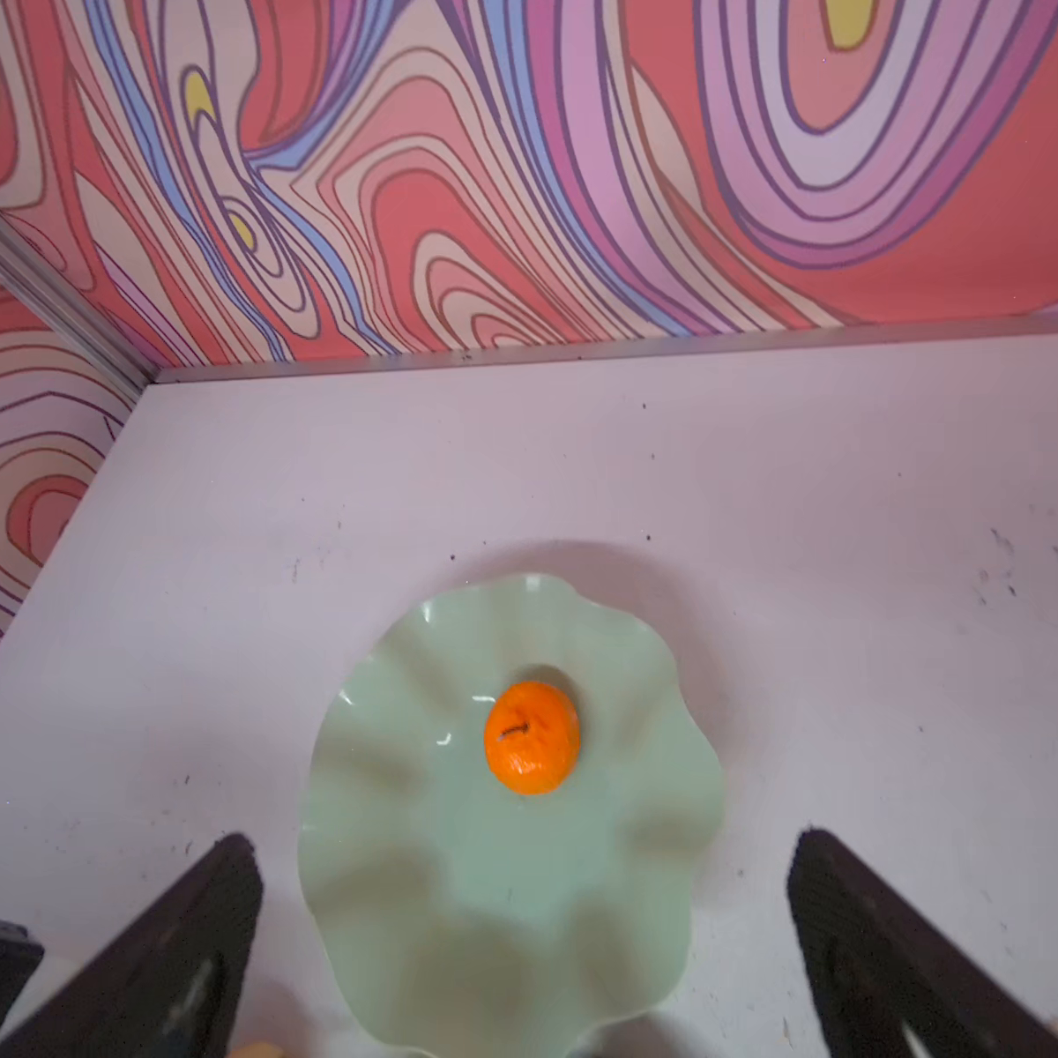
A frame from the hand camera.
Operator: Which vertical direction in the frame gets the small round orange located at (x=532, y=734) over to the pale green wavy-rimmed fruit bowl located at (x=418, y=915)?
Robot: Down
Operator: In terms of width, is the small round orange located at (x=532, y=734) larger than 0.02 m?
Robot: Yes
